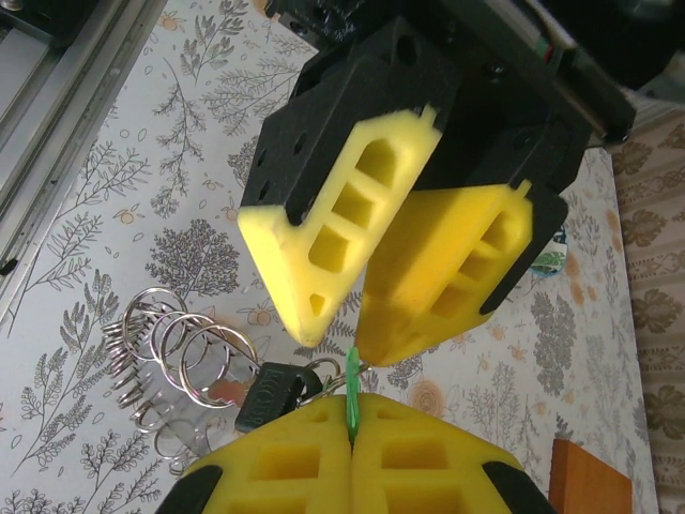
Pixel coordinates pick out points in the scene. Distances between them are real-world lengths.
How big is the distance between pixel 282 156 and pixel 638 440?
0.639 m

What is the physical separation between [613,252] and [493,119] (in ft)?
2.122

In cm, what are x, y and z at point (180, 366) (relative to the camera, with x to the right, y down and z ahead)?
(-10.3, 6.8, 25.9)

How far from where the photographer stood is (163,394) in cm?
25.6

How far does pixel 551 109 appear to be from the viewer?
10.5 cm

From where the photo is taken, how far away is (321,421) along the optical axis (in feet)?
0.259

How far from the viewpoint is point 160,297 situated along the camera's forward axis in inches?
10.69

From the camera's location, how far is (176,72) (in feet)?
1.060

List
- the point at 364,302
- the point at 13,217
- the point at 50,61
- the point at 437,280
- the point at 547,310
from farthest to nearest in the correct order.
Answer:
the point at 547,310 → the point at 50,61 → the point at 13,217 → the point at 364,302 → the point at 437,280

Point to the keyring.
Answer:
(187, 347)

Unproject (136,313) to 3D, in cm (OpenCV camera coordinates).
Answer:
(-13.1, 3.5, 26.1)

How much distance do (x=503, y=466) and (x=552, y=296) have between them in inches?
20.17

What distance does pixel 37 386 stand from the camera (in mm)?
225

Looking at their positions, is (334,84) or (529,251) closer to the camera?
(334,84)

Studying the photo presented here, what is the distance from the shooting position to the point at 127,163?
28.4 cm

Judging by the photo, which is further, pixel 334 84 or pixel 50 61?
pixel 50 61

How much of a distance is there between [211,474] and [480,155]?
103 millimetres

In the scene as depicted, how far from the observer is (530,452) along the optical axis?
0.418 m

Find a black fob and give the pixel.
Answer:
(273, 395)
